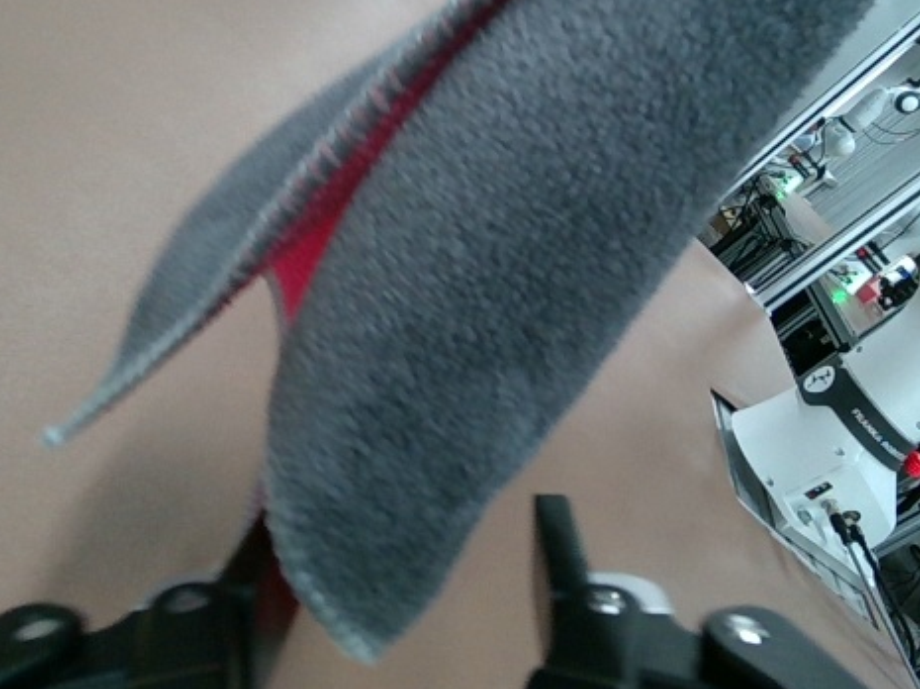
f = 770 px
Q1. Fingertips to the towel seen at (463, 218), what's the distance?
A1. 0.084 metres

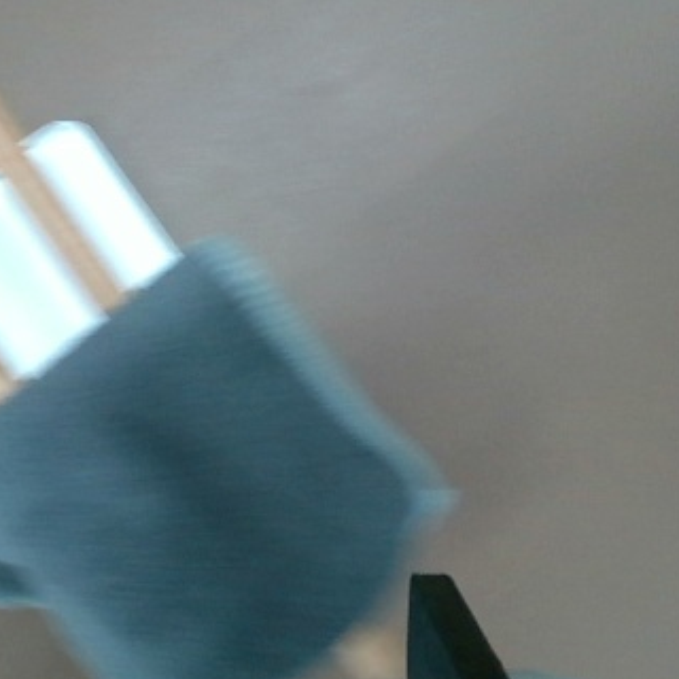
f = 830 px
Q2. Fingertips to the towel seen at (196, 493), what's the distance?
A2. 0.022 metres

